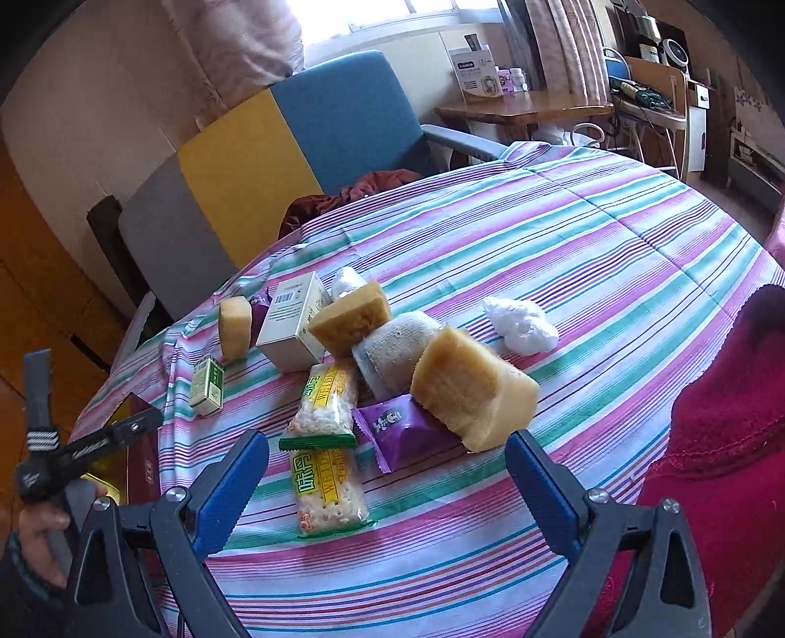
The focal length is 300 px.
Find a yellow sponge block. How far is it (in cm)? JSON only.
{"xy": [470, 388], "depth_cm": 17.7}
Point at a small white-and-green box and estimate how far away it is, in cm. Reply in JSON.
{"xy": [205, 397], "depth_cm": 29.1}
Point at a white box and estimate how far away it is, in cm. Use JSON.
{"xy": [284, 339], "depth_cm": 27.1}
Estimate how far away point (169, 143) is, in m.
0.77
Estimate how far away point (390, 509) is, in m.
0.19
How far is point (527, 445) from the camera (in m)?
0.10
